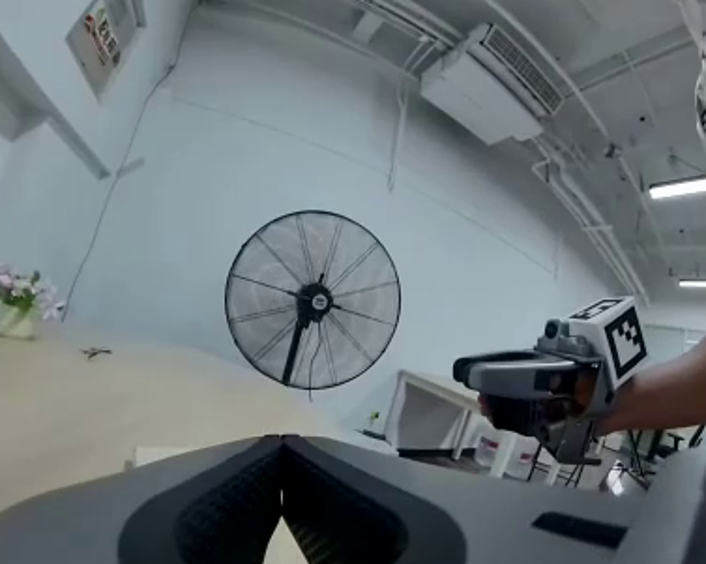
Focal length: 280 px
### Between the spot at (313, 536) and the spot at (472, 229), which is nearer the lens? Tell me briefly.
That would be the spot at (313, 536).

### Which is further off, the spot at (160, 255) or the spot at (253, 180)? Tell me briefly.
The spot at (253, 180) is farther.

### Does the spot at (47, 349) or the spot at (212, 85) sit farther from the camera? Tell me briefly.
The spot at (212, 85) sits farther back.

### Find the distance between the spot at (317, 132) and the camera. Tell me briefly.
It's roughly 2.03 m from the lens.

### Straight-line distance, the spot at (317, 132) to the spot at (47, 349)? Tell me briefly.
roughly 2.14 m

### Determine the distance from the spot at (253, 180) to the spot at (313, 536). Tell me briefly.
I get 2.01 m.

### how far is the spot at (472, 229) from the spot at (160, 255) in real life
Tell me briefly.
Roughly 2.71 m in a straight line.

